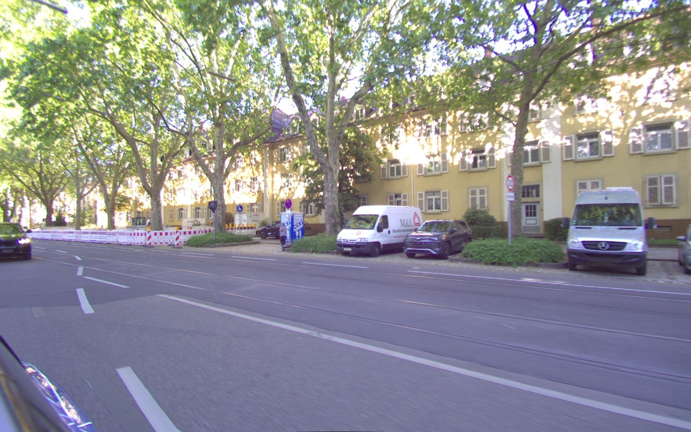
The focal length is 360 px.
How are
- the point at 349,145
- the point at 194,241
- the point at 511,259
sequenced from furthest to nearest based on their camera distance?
the point at 349,145 > the point at 194,241 > the point at 511,259

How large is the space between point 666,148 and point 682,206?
329cm

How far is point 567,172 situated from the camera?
22889 mm

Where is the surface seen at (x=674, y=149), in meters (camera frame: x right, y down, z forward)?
(18.56, -3.53, 19.90)

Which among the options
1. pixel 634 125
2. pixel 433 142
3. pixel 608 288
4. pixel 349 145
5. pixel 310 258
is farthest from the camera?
pixel 349 145

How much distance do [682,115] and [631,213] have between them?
43.9ft

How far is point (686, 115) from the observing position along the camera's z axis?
19.5 metres

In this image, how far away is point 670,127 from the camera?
66.5ft

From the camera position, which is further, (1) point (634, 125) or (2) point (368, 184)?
(2) point (368, 184)

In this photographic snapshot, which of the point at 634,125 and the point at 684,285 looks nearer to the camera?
the point at 684,285

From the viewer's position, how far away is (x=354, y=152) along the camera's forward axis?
92.6ft

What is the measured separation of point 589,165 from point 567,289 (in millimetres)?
18290

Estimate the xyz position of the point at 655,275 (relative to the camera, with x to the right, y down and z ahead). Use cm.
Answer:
(919, 172, 1047)

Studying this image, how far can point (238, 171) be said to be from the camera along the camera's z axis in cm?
4354

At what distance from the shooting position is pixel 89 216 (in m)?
76.5

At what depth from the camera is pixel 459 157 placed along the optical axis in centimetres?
2722

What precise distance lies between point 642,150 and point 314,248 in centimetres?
1952

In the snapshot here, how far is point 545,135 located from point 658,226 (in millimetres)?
14881

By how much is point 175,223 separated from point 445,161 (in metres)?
41.4

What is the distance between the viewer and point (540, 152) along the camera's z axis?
2379cm

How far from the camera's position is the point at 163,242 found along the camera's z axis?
98.8ft

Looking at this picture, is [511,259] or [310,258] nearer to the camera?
[511,259]

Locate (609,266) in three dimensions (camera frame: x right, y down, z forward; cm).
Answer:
(762, 142, 1015)
